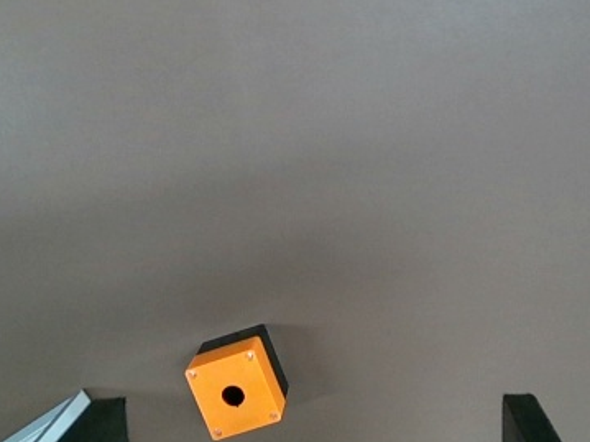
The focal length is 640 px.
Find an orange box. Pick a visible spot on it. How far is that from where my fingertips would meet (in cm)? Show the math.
Where the fingertips would meet: pixel (315, 405), depth ~ 16.4 cm
Orange box: pixel (239, 383), depth ~ 60.0 cm
Forward = object depth - fingertip depth = 60.0 - 16.4 = 43.6 cm
Right of the fingertips ~ -10.1 cm
Down from the fingertips ~ 13.9 cm
Total distance = sqrt(forward**2 + right**2 + down**2) = sqrt(43.6**2 + (-10.1)**2 + 13.9**2) = 46.9 cm
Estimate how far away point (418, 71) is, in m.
0.608
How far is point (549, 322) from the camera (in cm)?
64.4
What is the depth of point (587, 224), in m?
0.627
